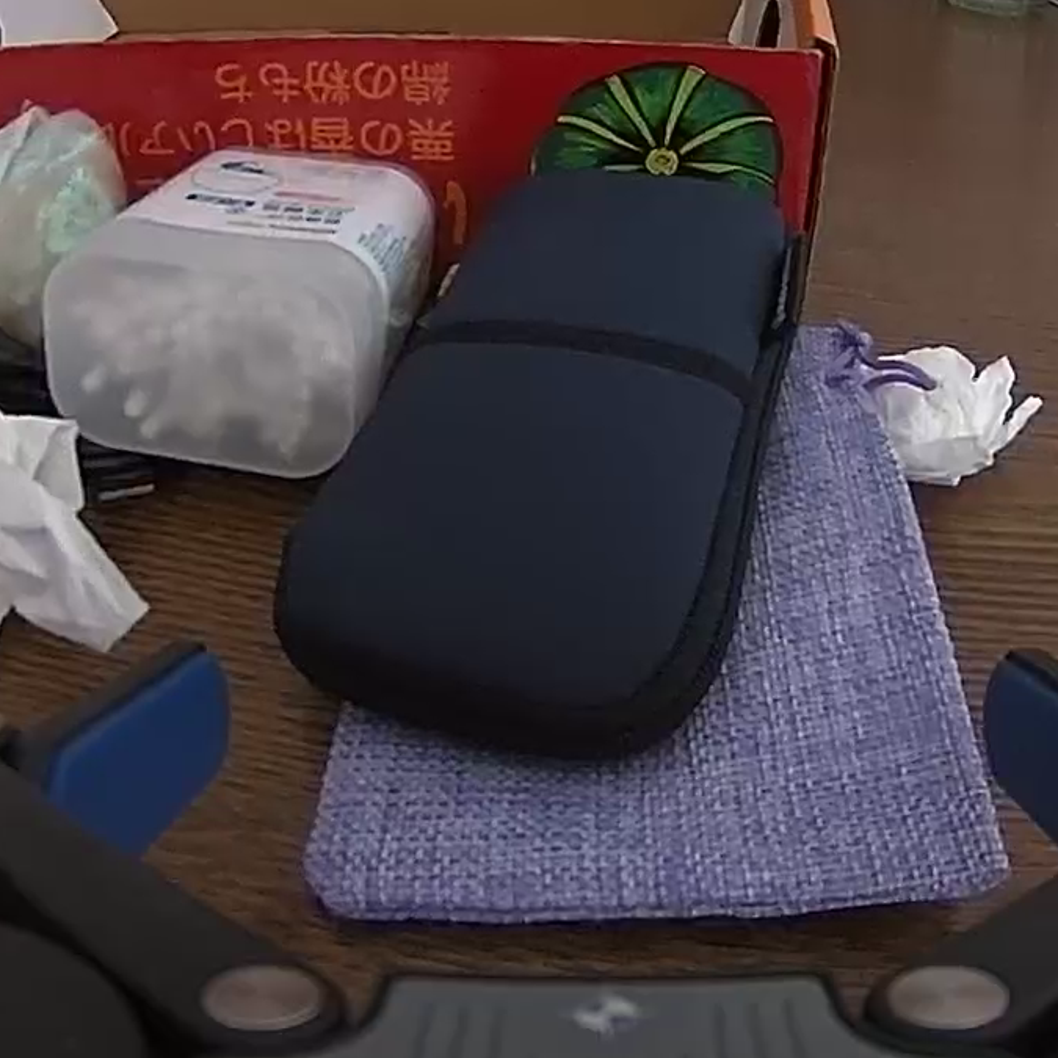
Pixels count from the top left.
**Question:** Pushing the tissue at [952, 425] in a straight line until it touches the navy pouch at [516, 566]: which way does the tissue at [952, 425] travel in the camera's view, left or right?
**Answer:** left

**Question:** If the image were rotated 180 degrees, which side of the tissue at [952, 425] would the navy pouch at [516, 566] be on, left or right?
**Answer:** right

**Question:** To push the purple cloth bag at [822, 779] aside, should the gripper travel along the left or right part of the frame?
**Answer:** right

**Question:** To hold on to the part of the purple cloth bag at [822, 779] with a single half-width crop, which side should I cut away, right or left?
**Answer:** left

